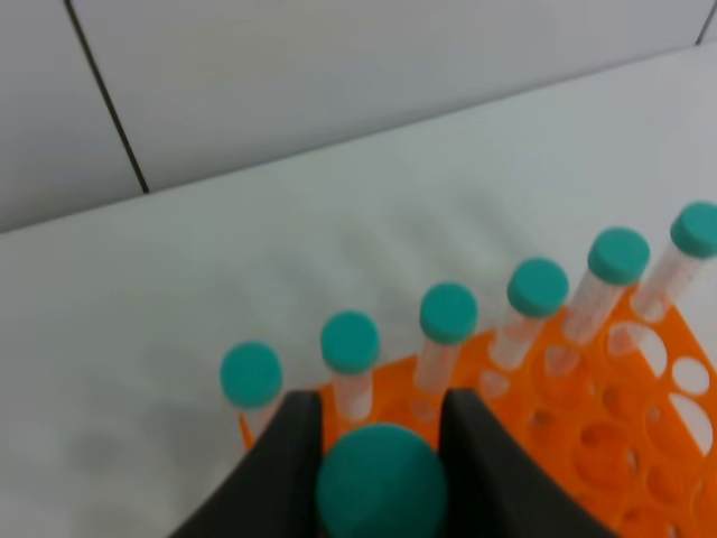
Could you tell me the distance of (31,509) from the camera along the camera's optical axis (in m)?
0.315

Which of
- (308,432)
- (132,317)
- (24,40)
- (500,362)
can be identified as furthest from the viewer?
(132,317)

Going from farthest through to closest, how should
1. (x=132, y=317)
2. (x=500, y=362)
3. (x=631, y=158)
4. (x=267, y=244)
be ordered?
(x=631, y=158) → (x=267, y=244) → (x=132, y=317) → (x=500, y=362)

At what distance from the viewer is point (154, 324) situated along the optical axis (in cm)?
36.7

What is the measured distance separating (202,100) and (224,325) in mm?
126

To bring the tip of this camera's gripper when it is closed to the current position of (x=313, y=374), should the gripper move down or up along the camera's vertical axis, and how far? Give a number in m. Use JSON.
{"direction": "down", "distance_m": 0.023}

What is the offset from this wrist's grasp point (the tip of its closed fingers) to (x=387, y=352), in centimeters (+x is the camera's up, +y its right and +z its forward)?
(-1.2, 0.9, 23.8)

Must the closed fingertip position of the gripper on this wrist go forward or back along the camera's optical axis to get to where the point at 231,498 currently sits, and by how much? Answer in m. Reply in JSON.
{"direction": "back", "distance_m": 0.038}

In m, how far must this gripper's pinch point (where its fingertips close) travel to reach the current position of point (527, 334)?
0.156

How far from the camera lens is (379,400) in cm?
28.7

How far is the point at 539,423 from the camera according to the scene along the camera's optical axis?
0.314 metres

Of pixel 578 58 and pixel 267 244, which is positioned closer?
pixel 267 244

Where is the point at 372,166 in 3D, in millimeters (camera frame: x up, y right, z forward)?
(67, 6, 428)

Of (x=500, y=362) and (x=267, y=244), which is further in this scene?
(x=267, y=244)

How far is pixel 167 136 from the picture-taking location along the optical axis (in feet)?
1.287

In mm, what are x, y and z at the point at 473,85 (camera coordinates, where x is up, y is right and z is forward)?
(123, 72, 448)

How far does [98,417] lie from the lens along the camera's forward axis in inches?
13.34

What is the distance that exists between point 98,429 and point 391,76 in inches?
10.13

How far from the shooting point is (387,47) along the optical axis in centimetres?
39.4

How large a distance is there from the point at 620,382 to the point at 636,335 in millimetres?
23

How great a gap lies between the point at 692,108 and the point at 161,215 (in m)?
0.354

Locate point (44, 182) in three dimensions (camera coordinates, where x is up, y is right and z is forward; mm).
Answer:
(52, -184, 396)

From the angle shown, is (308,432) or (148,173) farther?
(148,173)

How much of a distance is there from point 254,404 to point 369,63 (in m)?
0.242

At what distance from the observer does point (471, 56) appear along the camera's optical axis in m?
0.425

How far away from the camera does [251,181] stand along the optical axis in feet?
1.376

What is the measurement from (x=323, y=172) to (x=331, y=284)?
8.1 centimetres
